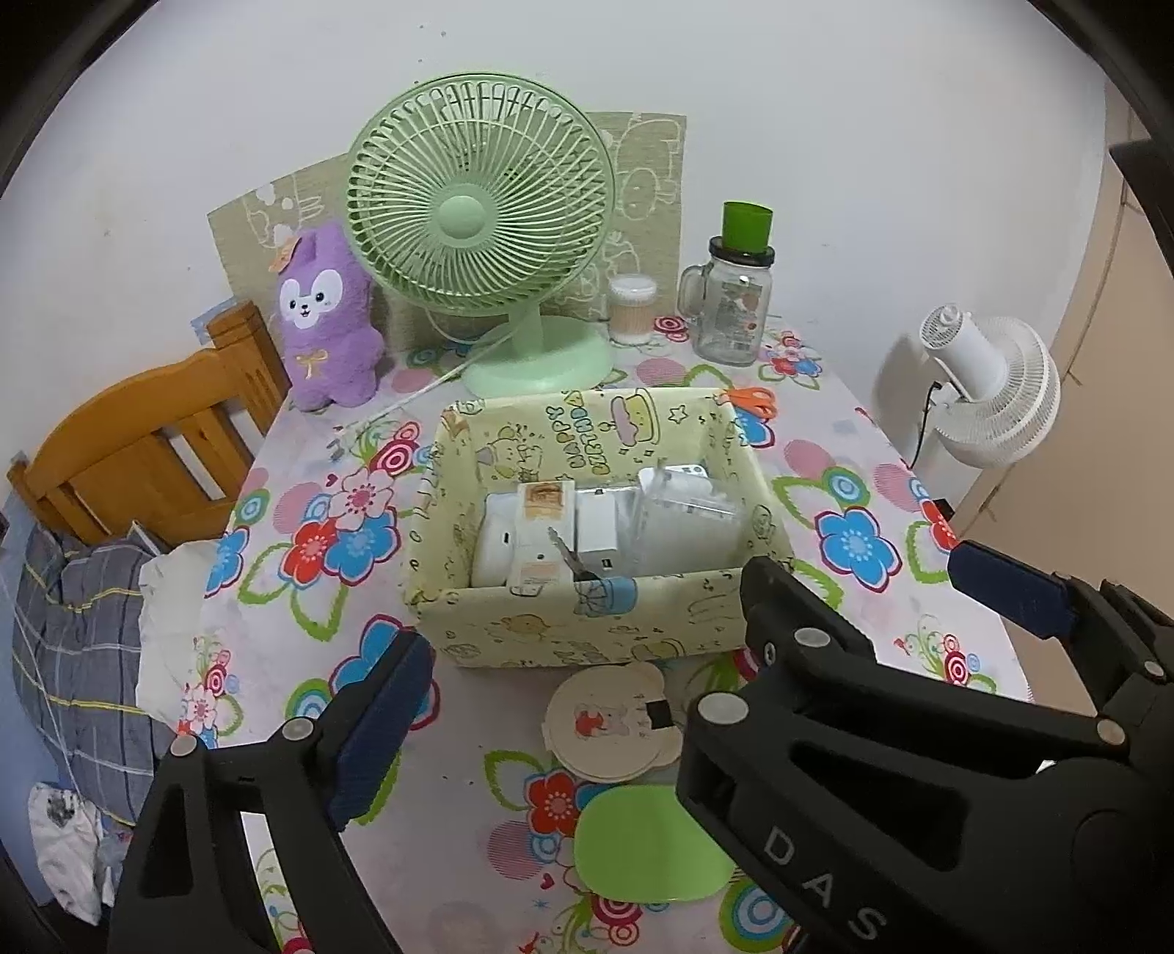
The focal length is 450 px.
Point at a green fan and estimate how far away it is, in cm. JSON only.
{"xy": [478, 183], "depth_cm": 24.0}
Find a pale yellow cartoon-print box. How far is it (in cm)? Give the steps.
Pixel: (593, 439)
Edge pixels: (587, 391), (603, 663)
Size in pixels = √((603 − 587)² + (663 − 391)²) = 272 px
Real size ≈ 17.7 cm
Depth = focal length × real size ÷ size in pixels = 450 × 17.7 ÷ 272 = 29.3 cm
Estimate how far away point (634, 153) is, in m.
0.40
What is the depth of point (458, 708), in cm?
26.1
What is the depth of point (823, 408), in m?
0.44
